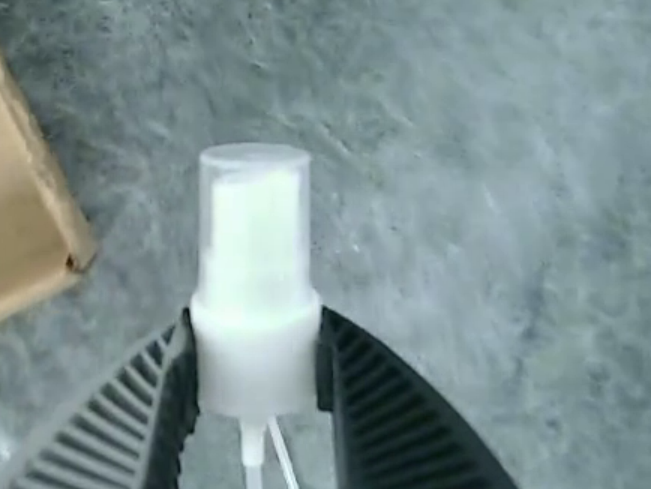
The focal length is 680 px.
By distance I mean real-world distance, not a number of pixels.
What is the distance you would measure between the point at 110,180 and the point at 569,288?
0.14 m

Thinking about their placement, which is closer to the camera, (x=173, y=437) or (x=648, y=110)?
(x=173, y=437)

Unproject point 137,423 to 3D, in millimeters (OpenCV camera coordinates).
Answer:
(-28, 27, 99)

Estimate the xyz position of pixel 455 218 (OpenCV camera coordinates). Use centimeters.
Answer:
(3.9, -0.8, 20.4)

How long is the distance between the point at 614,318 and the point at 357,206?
8.7 centimetres

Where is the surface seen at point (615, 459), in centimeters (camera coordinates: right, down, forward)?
(9.2, 6.9, 22.0)

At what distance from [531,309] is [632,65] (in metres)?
0.08

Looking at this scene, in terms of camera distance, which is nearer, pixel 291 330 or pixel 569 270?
pixel 291 330

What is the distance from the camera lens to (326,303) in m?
0.20

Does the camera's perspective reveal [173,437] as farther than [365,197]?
No

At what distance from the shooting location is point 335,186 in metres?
0.20

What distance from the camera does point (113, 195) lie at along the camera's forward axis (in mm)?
196

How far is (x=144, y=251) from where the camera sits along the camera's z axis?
19.8 cm

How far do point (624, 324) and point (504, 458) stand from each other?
0.06 metres

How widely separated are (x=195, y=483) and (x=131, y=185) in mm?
94

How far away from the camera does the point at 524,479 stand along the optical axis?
218 millimetres

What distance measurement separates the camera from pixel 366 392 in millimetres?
108

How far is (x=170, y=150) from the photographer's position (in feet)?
0.64

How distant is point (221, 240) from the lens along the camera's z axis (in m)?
0.12

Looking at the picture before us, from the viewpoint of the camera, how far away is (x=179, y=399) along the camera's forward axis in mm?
111
